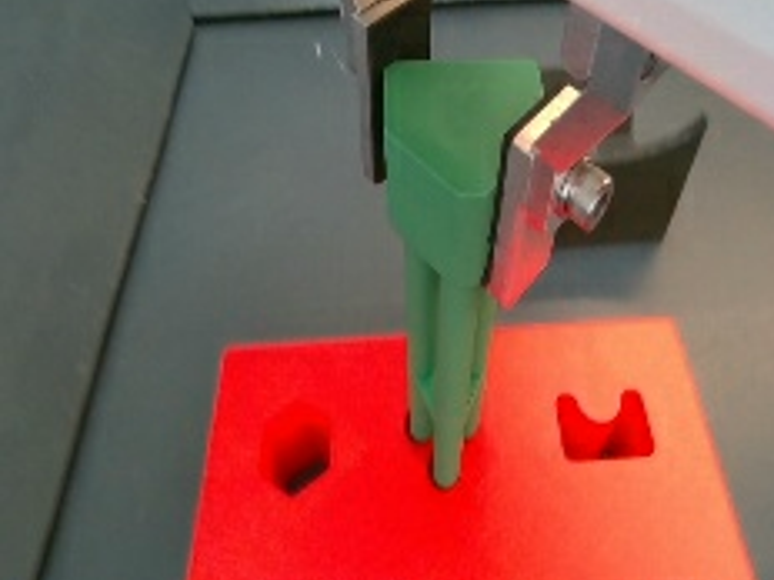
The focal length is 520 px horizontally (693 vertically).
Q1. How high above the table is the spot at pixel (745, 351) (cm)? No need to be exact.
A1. 0cm

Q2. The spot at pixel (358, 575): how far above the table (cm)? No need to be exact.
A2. 5cm

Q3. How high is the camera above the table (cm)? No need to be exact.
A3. 27cm

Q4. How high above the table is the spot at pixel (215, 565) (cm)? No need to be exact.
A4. 5cm

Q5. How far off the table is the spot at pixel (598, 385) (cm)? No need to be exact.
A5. 5cm

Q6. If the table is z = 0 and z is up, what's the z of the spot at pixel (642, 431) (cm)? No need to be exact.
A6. 4cm

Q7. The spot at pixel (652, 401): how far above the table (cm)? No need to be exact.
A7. 5cm

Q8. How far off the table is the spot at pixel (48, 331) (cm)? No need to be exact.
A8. 3cm

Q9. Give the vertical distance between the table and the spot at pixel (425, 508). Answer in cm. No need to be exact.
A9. 5cm

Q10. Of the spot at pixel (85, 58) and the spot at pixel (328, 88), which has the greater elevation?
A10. the spot at pixel (85, 58)

